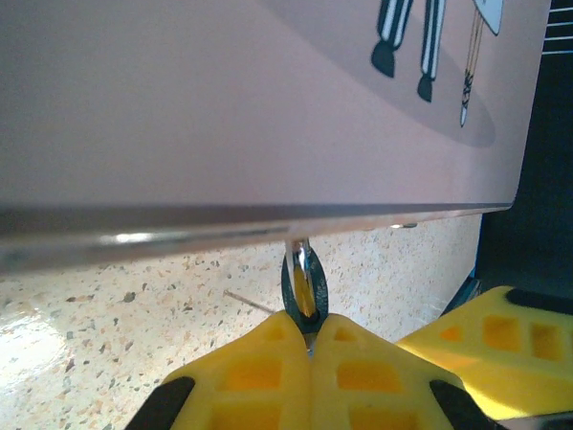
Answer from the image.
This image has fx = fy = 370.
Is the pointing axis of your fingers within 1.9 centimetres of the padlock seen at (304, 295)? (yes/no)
Yes.

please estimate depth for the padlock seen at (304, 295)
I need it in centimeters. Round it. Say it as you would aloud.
Nine centimetres.

